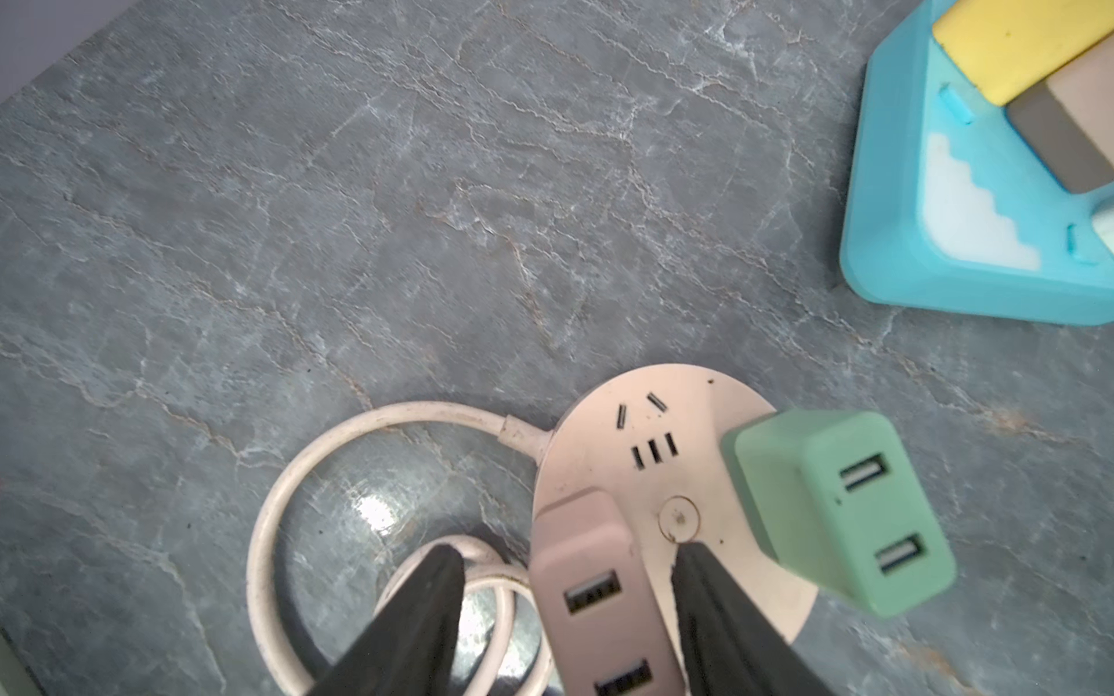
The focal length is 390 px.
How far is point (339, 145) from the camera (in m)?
0.18
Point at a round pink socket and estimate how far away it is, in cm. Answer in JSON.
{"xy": [609, 446], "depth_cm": 13.6}
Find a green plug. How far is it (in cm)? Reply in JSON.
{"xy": [838, 513], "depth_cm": 9.0}
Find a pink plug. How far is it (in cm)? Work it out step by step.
Position in the image: (594, 590)
Endpoints: (542, 624), (650, 587)
Size in pixels = sqrt((650 - 542)^2 + (624 - 587)^2) = 114 px
Actual size ≈ 2.5 cm
Distance from the camera = focal length * actual size / size in pixels = 390 * 2.5 / 114 = 8.6 cm
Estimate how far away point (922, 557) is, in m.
0.09
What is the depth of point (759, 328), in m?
0.17
